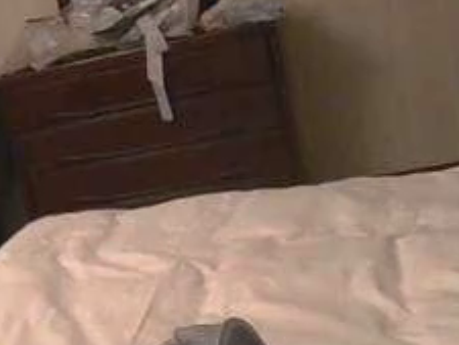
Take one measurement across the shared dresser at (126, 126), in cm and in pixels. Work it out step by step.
Real span ≈ 115.0 cm
Edges: (11, 145), (287, 101)
Apparent span = sqrt((287 - 11)^2 + (145 - 101)^2) = 279 px
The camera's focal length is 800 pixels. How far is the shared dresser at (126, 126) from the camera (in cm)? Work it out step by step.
Distance = focal length * real span / apparent span = 800 * 115.0 / 279 = 329.7 cm
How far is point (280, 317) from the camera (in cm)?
107.0
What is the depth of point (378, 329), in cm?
98.7
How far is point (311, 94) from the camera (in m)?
3.586
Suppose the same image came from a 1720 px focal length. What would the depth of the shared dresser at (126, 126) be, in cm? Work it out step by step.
Distance = focal length * real span / apparent span = 1720 * 115.0 / 279 = 709.0 cm
